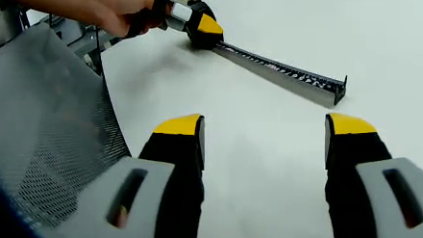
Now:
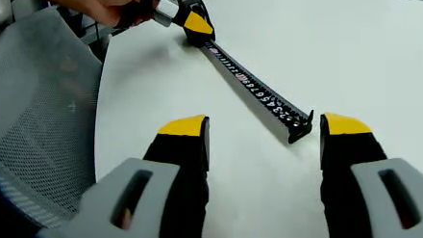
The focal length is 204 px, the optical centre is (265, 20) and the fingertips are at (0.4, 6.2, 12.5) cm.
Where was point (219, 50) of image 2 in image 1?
[234, 49]
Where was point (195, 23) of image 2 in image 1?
[208, 25]
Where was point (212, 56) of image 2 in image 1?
[230, 54]
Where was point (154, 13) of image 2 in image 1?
[166, 18]
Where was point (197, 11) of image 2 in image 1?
[208, 13]
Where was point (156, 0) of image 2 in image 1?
[169, 5]
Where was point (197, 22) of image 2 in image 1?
[210, 24]
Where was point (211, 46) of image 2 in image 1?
[224, 46]
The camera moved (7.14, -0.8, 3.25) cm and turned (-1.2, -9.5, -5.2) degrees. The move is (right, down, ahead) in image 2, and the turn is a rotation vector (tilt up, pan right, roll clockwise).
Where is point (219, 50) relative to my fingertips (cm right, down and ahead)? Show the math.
In image 1: (234, 49)
Lens distortion: small
Without the rotation = (234, 49) rotated by (1.2, 9.5, 5.2) degrees = (266, 43)
Parallax in x = 266 - 219 = 47 px
Pixels from centre = 266 - 265 = 1 px
Depth = (focal length × move right - pixels from centre × move ahead) / parallax = (204 × 7.14 - 1 × 3.25) / 47 = (1456.56 - 3.25) / 47 = 1453.31 / 47 = 30.9 cm
Right of the camera ≈ -7.2 cm
Down from the camera ≈ 4.7 cm
Offset = (right, down, depth) - fingertips = (-7.2, 4.7, 30.9) - (0.4, 6.2, 12.5) = (-7.6, -1.5, 18.4) cm
Between the fingers? no
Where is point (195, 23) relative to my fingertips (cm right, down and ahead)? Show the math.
In image 1: (208, 25)
Lens distortion: small
Without the rotation = (208, 25) rotated by (1.2, 9.5, 5.2) degrees = (243, 17)
Parallax in x = 243 - 195 = 48 px
Pixels from centre = 243 - 265 = -22 px
Depth = (focal length × move right - pixels from centre × move ahead) / parallax = (204 × 7.14 - (-22) × 3.25) / 48 = (1456.56 - (-71.5)) / 48 = 1528.06 / 48 = 31.8 cm
Right of the camera ≈ -11.4 cm
Down from the camera ≈ 0.5 cm
Offset = (right, down, depth) - fingertips = (-11.4, 0.5, 31.8) - (0.4, 6.2, 12.5) = (-11.8, -5.7, 19.3) cm
Between the fingers? no
